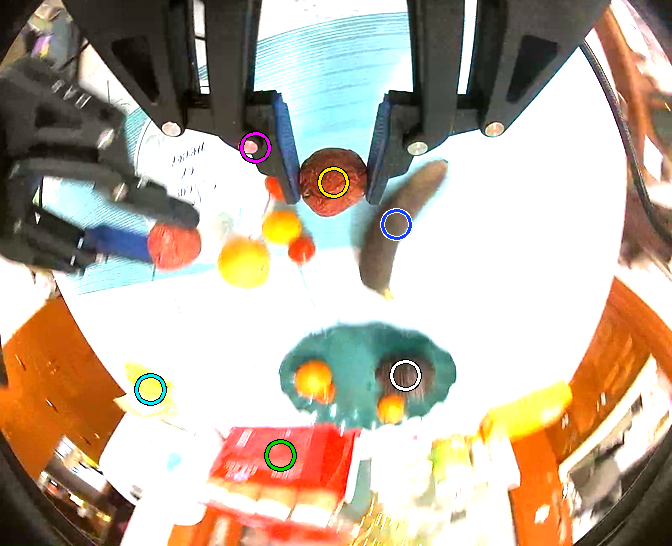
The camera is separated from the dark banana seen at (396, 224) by 20.6 cm.
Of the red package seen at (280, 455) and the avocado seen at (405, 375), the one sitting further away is the red package.
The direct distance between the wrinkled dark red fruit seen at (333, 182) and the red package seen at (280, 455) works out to 44.1 cm.
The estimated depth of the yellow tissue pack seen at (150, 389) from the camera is 34.7 cm.
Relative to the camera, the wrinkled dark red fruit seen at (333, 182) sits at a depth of 10.3 cm.
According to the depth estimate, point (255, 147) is 7.5 cm from the camera.
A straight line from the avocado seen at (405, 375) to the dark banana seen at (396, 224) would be 16.7 cm long.
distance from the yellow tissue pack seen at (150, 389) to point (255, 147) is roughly 50.9 cm
